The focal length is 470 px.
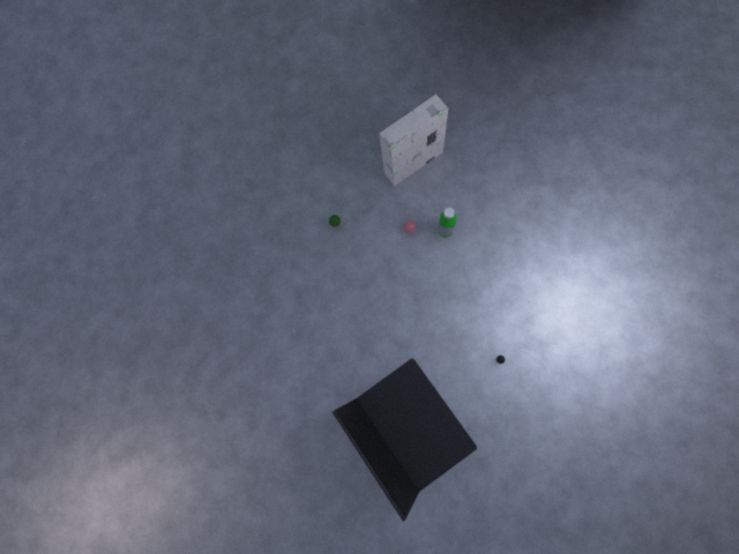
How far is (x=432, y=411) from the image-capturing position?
1444 millimetres

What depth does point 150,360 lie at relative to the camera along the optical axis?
5.165 ft

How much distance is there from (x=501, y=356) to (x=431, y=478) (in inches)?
16.66

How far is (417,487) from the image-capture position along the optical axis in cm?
140.0

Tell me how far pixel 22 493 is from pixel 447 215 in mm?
1618

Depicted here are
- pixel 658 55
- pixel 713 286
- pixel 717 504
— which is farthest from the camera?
pixel 658 55

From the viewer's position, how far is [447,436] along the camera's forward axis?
1424mm

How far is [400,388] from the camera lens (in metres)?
1.47

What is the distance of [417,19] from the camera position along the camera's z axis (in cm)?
176.8

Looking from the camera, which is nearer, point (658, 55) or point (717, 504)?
point (717, 504)

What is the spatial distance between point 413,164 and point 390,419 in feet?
2.72

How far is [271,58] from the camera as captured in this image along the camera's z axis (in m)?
1.79

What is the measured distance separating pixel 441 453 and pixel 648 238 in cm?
94.5

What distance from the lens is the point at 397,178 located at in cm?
158.7

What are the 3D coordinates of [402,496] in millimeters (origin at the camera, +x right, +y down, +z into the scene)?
(89, 597, 1279)

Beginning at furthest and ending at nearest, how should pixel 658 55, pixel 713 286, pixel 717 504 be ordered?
pixel 658 55 > pixel 713 286 > pixel 717 504

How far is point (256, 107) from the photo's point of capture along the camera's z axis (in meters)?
1.75

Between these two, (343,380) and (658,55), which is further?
(658,55)

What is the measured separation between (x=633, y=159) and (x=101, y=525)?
2081 mm

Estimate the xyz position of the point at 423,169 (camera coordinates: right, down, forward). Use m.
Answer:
(0.186, -0.374, 1.633)

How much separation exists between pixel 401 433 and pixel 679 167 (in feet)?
4.11

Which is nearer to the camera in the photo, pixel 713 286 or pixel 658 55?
pixel 713 286

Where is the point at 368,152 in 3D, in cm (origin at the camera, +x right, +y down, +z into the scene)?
(-0.2, -43.9, 166.6)
